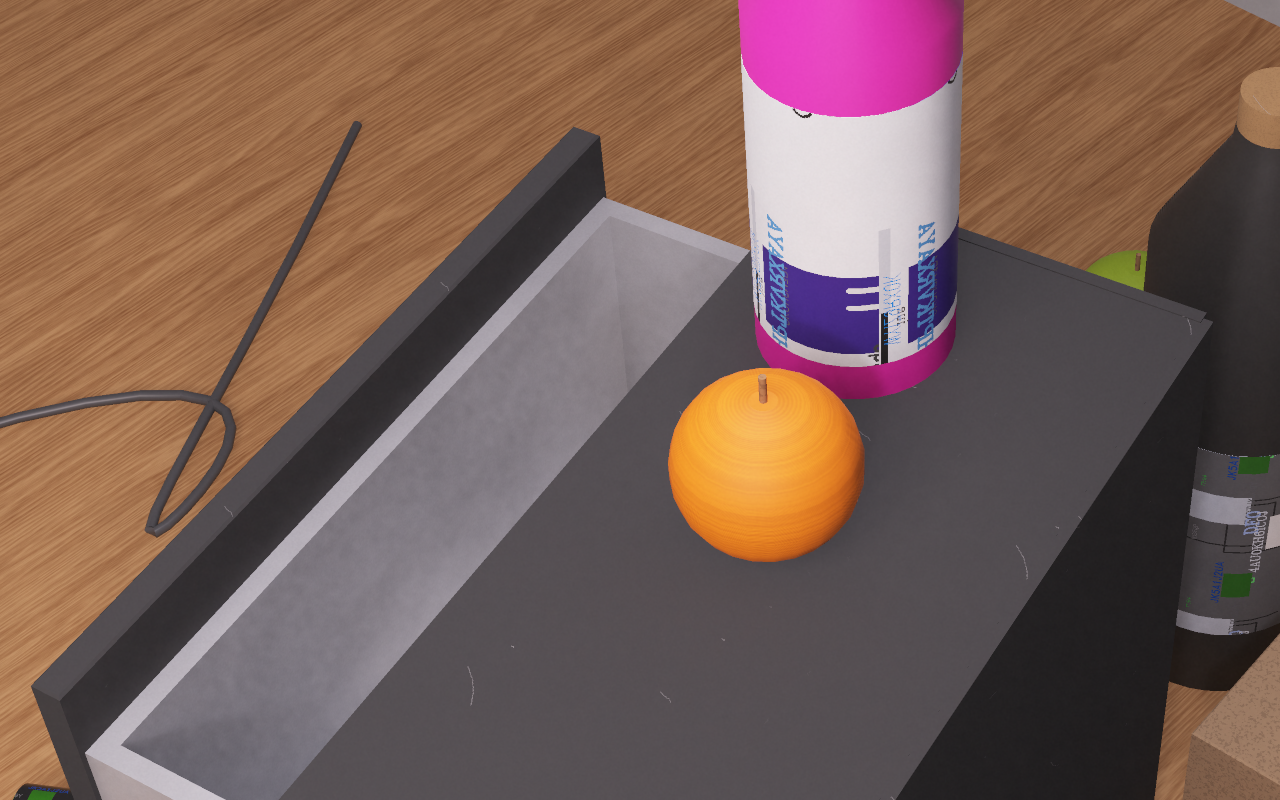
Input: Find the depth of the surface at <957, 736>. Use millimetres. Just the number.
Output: 758
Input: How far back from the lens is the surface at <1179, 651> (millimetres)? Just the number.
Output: 1147
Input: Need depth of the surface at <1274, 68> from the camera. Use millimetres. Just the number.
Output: 980
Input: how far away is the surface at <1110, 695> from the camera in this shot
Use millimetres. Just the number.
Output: 912
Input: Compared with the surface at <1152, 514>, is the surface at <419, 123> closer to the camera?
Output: No
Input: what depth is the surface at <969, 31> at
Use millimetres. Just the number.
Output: 1515
